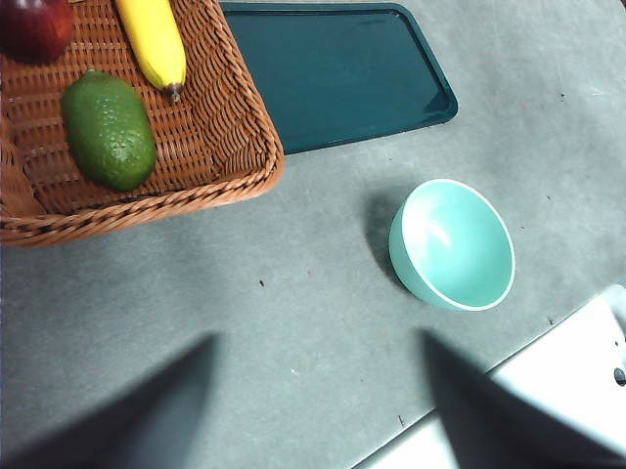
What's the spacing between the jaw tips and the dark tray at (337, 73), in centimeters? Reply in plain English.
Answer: Straight-line range from the fingertips to the dark tray at (337, 73): 40.2cm.
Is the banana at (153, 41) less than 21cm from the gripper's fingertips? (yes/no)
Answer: no
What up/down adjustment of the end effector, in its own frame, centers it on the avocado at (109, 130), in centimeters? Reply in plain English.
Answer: The TCP, moving up or down in gripper coordinates to center on the avocado at (109, 130), needs to go 3.4cm up.
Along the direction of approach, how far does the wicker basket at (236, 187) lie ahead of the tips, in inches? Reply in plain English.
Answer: The wicker basket at (236, 187) lies ahead of the gripper tips, along the gripper axis, by 7.8in.
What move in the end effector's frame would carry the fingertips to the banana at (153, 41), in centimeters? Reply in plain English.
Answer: The TCP reaches the banana at (153, 41) after a tool-frame translation of 12.7cm left, 9.0cm up and 26.1cm forward.
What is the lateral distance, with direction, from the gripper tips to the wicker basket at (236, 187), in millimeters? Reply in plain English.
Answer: The left-right offset of the wicker basket at (236, 187) with respect to the end effector is 60mm left.
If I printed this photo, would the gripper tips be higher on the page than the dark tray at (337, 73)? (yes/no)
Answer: No.
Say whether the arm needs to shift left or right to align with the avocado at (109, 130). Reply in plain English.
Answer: With the gripper as reference, the avocado at (109, 130) sits to the left.
